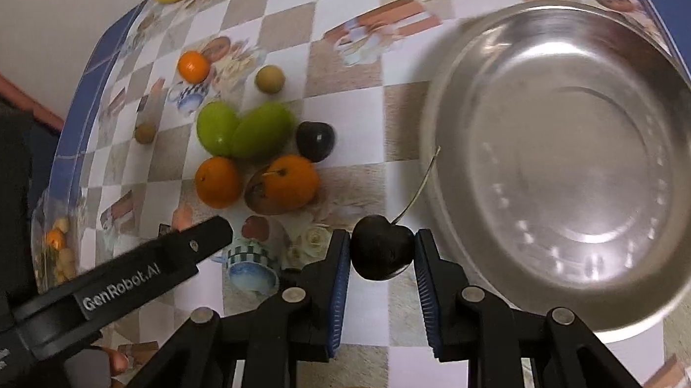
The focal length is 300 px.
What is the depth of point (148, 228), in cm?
23.9
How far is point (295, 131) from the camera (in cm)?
23.0
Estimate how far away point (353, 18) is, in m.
0.255
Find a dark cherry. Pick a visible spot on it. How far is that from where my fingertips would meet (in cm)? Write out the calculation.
Where the fingertips would meet: at (381, 243), depth ≈ 12.9 cm
Dark cherry: at (383, 253), depth ≈ 11.3 cm
Forward = object depth - fingertip depth = 11.3 - 12.9 = -1.6 cm
Right of the fingertips ≈ 0.1 cm
Down from the fingertips ≈ -0.1 cm
Total distance = √(forward² + right² + down²) = √((-1.6)² + 0.1² + (-0.1)²) = 1.6 cm
